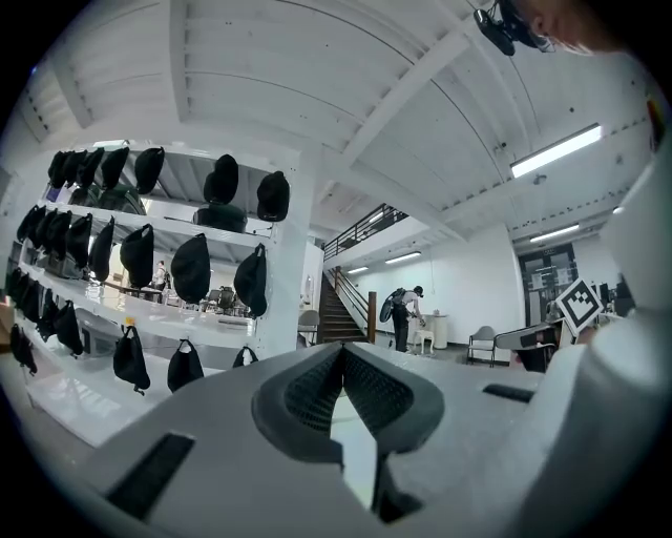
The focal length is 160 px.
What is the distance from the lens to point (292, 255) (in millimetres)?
1152

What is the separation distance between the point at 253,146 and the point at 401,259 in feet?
12.552

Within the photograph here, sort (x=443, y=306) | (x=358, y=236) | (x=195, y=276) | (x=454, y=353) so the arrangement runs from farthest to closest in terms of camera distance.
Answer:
(x=358, y=236) > (x=443, y=306) > (x=454, y=353) > (x=195, y=276)

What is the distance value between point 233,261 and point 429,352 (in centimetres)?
326.9

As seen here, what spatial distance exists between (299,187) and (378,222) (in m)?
3.311

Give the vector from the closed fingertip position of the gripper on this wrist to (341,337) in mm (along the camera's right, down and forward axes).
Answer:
(70, 1527, 3173)

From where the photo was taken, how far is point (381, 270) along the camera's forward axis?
4907mm

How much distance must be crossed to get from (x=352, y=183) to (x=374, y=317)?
2933mm

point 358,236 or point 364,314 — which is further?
point 358,236

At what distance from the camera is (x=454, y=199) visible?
6.828 ft

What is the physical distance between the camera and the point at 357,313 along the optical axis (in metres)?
4.131

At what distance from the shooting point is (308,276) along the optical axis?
3.523 meters

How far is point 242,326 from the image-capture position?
2.207ft

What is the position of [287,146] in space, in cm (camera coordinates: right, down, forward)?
(-50.1, -117.2, 130.4)

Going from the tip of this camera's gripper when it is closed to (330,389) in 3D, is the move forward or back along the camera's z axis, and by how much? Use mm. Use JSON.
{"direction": "back", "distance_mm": 21}

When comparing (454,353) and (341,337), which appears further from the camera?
(341,337)

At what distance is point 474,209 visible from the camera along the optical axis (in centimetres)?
197.5

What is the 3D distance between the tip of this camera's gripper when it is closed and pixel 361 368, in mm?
27

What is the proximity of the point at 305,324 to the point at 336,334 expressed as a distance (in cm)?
117.3

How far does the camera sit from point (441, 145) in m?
1.288

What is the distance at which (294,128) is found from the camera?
1305 mm

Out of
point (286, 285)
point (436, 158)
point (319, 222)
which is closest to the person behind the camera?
point (286, 285)

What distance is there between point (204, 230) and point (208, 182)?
0.215 m

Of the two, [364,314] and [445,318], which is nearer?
[445,318]

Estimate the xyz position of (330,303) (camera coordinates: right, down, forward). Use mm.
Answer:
(-220, 1039, 4307)

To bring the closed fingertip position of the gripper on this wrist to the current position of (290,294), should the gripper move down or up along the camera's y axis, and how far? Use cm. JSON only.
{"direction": "down", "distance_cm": 15.5}

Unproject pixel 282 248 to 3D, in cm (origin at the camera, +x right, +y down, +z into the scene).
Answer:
(-40.7, -12.7, 112.9)
